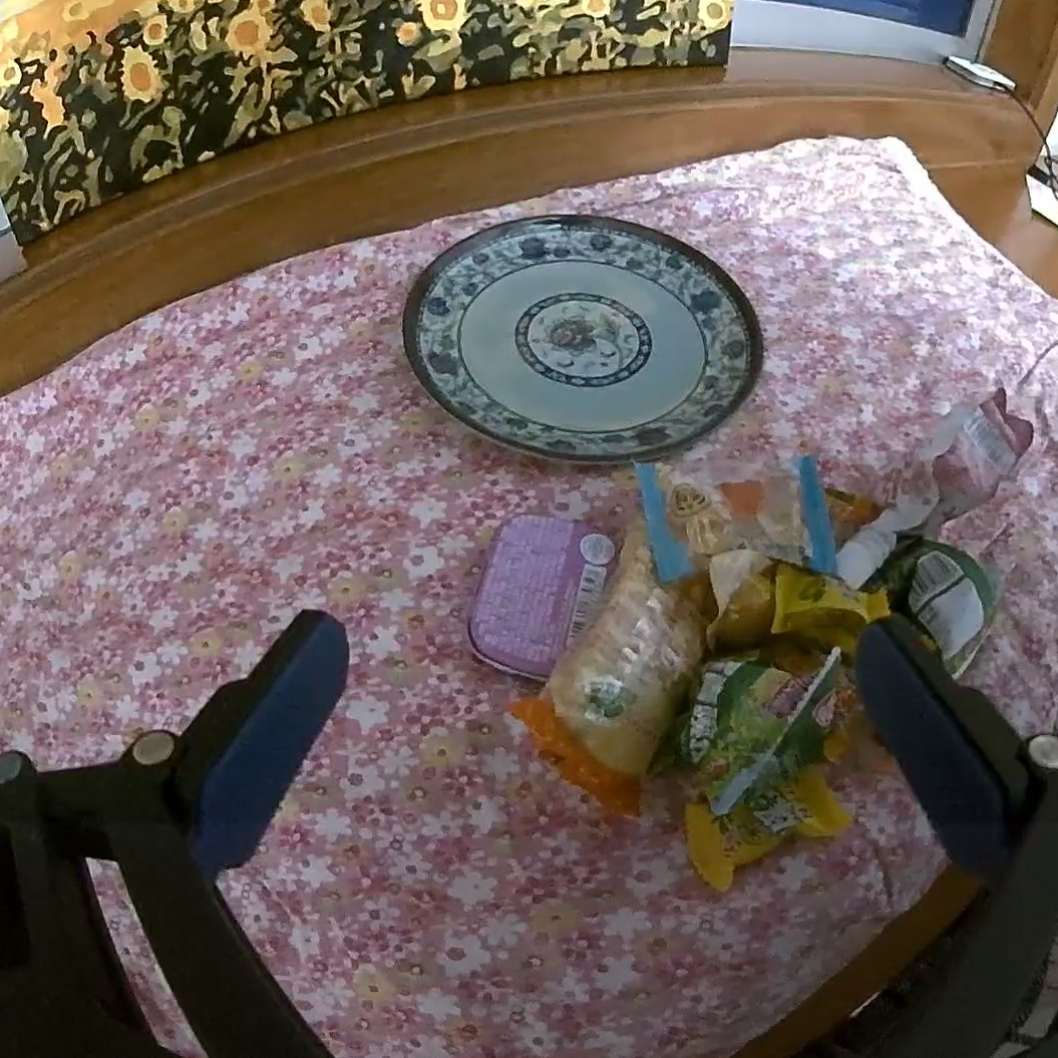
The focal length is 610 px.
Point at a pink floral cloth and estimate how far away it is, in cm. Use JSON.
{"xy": [102, 551], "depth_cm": 20.6}
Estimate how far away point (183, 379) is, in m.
0.256
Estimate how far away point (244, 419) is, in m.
0.252
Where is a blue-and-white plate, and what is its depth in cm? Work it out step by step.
Location: (576, 338)
Endpoints: (404, 339), (761, 339)
Span in the image = 761 - 404 = 357 px
True span: about 17.5 cm
Depth = focal length * true span / span in the image = 610 * 17.5 / 357 = 29.9 cm
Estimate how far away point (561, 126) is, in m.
0.329
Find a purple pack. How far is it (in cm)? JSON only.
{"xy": [543, 582], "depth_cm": 20.7}
